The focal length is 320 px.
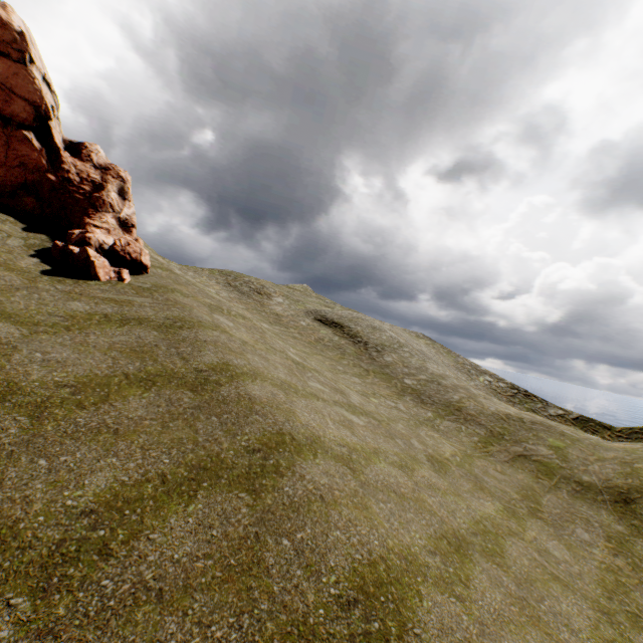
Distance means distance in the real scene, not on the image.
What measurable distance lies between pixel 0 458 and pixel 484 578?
9979mm

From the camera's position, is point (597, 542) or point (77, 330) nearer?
point (77, 330)

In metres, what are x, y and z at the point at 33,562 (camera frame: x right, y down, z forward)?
(-3.77, 3.15, 4.21)

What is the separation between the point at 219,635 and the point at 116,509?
7.87ft

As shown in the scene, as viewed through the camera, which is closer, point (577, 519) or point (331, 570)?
point (331, 570)

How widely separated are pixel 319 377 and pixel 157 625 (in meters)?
11.9

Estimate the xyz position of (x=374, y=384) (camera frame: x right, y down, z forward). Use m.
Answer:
(3.82, 4.55, 23.30)

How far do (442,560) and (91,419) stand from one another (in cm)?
798

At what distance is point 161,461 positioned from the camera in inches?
240

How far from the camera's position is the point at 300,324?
32.0 meters

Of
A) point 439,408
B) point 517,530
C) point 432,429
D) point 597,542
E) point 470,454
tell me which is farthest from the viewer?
point 439,408

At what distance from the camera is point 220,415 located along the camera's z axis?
7.64 m

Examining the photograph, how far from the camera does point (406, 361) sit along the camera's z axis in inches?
1145

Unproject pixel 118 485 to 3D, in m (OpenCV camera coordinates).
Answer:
(-3.43, 2.77, 5.43)

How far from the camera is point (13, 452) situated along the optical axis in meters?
5.34

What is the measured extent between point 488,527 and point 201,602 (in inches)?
369

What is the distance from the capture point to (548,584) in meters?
8.70

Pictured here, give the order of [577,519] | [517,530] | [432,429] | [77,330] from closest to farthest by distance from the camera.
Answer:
[77,330], [517,530], [577,519], [432,429]

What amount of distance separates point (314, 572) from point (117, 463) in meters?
3.91

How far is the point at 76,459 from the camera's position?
5.61 m

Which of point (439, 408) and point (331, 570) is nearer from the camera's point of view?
point (331, 570)

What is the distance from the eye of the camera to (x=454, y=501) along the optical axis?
1054 centimetres

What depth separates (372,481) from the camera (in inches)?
327
